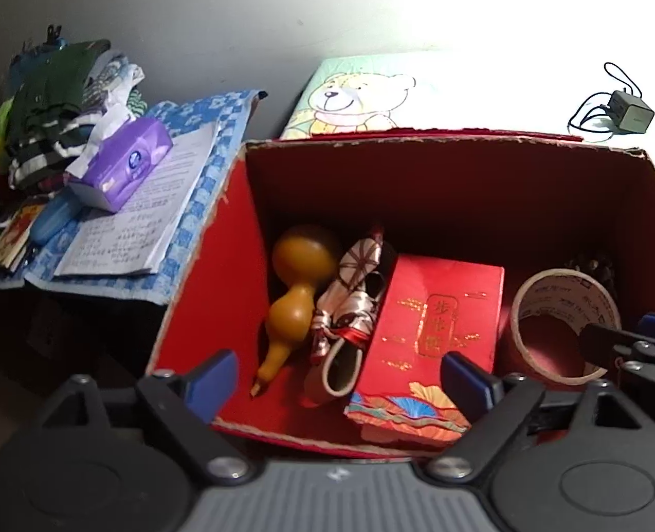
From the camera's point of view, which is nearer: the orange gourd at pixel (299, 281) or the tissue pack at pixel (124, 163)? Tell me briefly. Going with the orange gourd.
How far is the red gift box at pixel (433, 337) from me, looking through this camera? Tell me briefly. Depth: 9.4 in.
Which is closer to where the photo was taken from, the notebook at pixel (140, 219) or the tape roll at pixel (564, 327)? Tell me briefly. The tape roll sits closer.
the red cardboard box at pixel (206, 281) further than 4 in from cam Yes
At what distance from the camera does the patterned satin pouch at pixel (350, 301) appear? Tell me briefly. 10.4 in from the camera.
